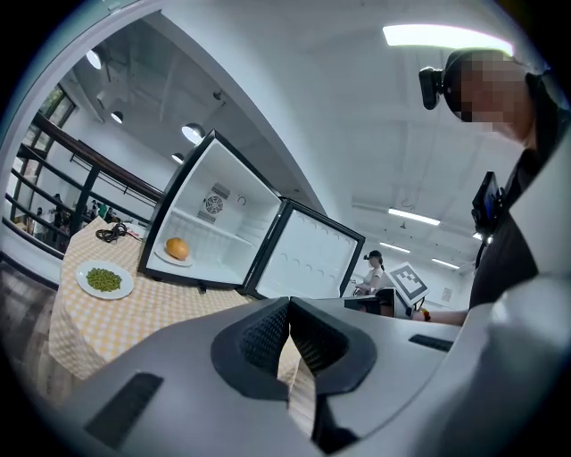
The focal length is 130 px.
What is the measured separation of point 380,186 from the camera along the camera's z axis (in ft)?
9.892

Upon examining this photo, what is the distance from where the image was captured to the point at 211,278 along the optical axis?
1.492ft

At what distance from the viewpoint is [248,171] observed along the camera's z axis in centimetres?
45.8

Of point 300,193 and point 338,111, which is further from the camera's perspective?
point 300,193

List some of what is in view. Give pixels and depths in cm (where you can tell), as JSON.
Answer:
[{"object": "green plate", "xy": [105, 279]}, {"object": "orange food", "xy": [177, 246], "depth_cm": 39.7}]

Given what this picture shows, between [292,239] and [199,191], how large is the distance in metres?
0.461

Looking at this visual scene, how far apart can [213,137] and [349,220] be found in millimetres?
4639

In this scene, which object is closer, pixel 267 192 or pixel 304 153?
pixel 267 192

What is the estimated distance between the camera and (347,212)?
4.005 m

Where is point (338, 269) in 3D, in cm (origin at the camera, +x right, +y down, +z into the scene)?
(23.3, 17.5, 58.5)

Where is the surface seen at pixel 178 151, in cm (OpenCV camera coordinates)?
(-286.9, -210.8, 268.4)

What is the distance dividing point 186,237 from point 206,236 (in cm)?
9.4

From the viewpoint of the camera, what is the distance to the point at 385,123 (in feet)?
5.564

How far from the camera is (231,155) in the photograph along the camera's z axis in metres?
0.390

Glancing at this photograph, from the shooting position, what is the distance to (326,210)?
283.7 cm

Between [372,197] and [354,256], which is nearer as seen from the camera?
[354,256]

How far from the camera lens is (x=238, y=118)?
2227 mm

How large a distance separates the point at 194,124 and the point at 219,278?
9.272 feet
